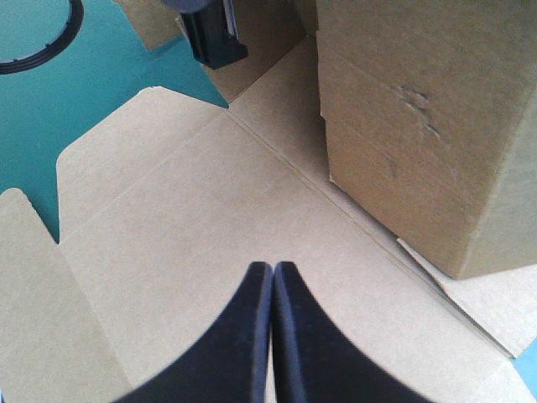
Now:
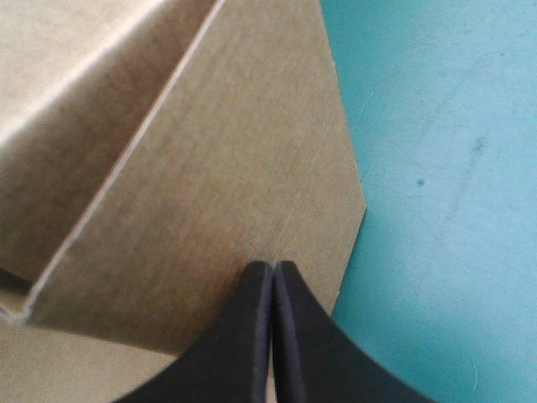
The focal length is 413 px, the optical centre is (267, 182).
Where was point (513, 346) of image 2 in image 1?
out of view
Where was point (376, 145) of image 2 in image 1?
out of view
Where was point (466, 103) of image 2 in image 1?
out of view
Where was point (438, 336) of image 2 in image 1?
out of view
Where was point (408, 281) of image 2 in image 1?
out of view
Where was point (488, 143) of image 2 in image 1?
out of view
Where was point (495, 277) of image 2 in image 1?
out of view
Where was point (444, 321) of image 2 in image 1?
out of view
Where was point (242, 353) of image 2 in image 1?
on the gripper
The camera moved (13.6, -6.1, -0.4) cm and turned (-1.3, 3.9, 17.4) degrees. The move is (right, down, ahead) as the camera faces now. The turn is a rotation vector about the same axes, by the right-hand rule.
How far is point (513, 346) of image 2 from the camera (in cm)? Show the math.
Match in image 1: out of view, so can't triangulate
Depth by eye ≈ 20.0 cm
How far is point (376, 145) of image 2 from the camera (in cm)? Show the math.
Match in image 1: out of view, so can't triangulate
Depth by eye ≈ 25.7 cm
